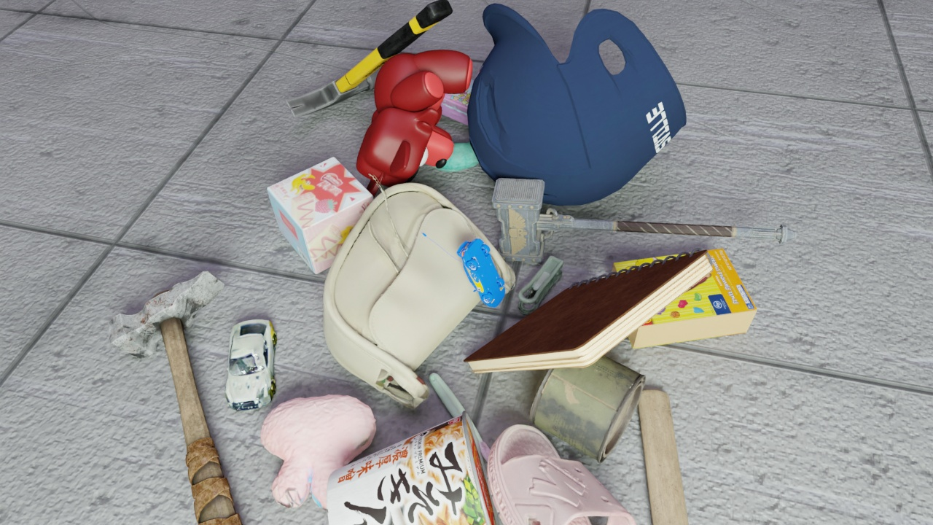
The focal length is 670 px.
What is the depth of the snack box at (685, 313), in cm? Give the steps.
Opposite edges: (628, 336), (753, 318)
Real size: about 13.7 cm
Apparent size = sqrt((753 - 628)^2 + (336 - 318)^2) = 126 px
Distance = focal length * real size / apparent size = 670 * 13.7 / 126 = 72.8 cm
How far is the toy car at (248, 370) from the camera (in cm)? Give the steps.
Opposite edges: (251, 319), (250, 409)
Real size: about 9.4 cm
Apparent size = sqrt((251 - 250)^2 + (409 - 319)^2) = 90 px
Distance = focal length * real size / apparent size = 670 * 9.4 / 90 = 70.0 cm
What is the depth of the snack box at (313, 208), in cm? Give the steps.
Opposite edges: (267, 187), (330, 266)
Real size: about 12.2 cm
Apparent size = sqrt((330 - 267)^2 + (266 - 187)^2) = 101 px
Distance = focal length * real size / apparent size = 670 * 12.2 / 101 = 80.9 cm
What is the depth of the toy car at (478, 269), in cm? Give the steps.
Opposite edges: (464, 241), (498, 306)
Real size: about 7.6 cm
Apparent size = sqrt((498 - 464)^2 + (306 - 241)^2) = 73 px
Distance = focal length * real size / apparent size = 670 * 7.6 / 73 = 69.8 cm
